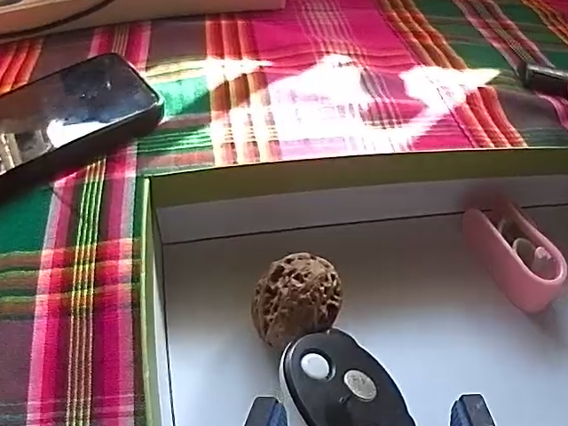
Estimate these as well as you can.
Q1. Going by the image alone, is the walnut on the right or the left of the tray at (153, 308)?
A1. right

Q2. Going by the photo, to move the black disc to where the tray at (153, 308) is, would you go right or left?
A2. left

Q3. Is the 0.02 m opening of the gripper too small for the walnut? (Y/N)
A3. Y.

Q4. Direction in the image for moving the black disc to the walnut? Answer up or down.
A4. up

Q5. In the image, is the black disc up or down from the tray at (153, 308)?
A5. down

